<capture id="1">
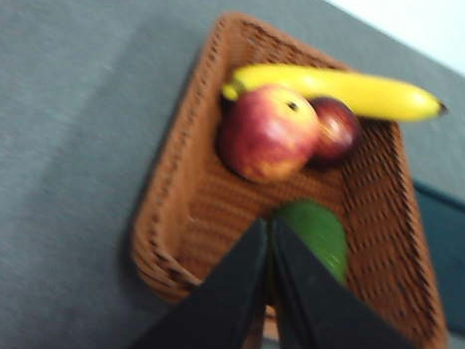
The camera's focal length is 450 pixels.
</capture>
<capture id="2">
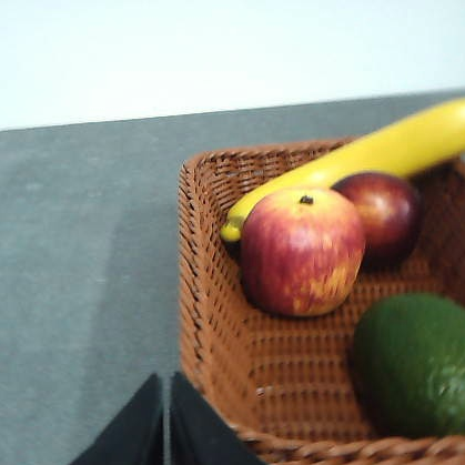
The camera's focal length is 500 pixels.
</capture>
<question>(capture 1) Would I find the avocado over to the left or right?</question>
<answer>Right</answer>
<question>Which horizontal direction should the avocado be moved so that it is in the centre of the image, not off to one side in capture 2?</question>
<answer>Left</answer>
